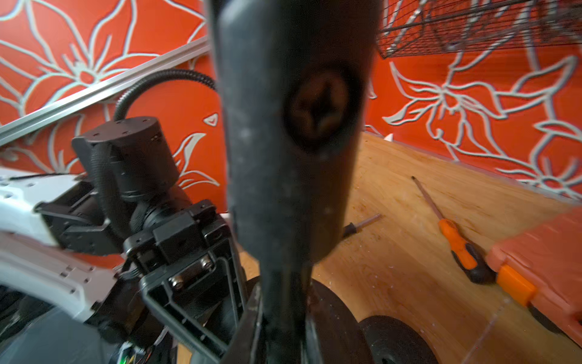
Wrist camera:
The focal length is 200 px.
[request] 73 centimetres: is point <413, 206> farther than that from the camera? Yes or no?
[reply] No.
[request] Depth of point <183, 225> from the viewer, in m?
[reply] 0.146 metres.
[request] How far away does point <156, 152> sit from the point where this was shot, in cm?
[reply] 18.6 centimetres.
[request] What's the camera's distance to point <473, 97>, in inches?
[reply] 17.0 inches.
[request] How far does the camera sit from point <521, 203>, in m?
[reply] 0.369 metres.
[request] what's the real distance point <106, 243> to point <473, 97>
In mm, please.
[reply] 659 millimetres.
